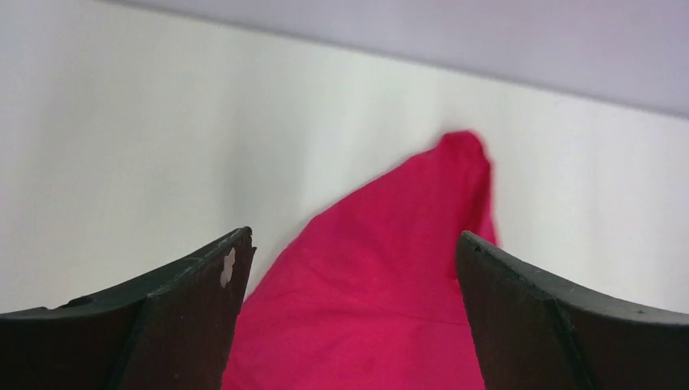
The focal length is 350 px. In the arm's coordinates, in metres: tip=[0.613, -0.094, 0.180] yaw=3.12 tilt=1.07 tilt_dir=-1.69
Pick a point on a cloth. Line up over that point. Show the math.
Cloth: pixel (353, 322)
Going straight down, the gripper lands at: (318, 251)
Gap right in the picture: about 0.030 m
Gap up in the picture: about -0.056 m
Picture right, in the arm's axes = (cos(yaw), sin(yaw)) = (cos(3.12), sin(3.12)) = (-1.000, 0.022)
Picture up, in the arm's axes = (-sin(yaw), cos(yaw)) = (-0.022, -1.000)
Move = gap right * picture right + gap up * picture up = 0.030 * (-1.000, 0.022) + (-0.056) * (-0.022, -1.000) = (-0.029, 0.057) m
Target = tip + move = (0.613, -0.094) + (-0.029, 0.057) = (0.584, -0.037) m
Distance to move = sqrt((-0.029)^2 + 0.057^2) = 0.064 m
Lined up already (within 0.02 m)? 0.064 >= 0.02, so no
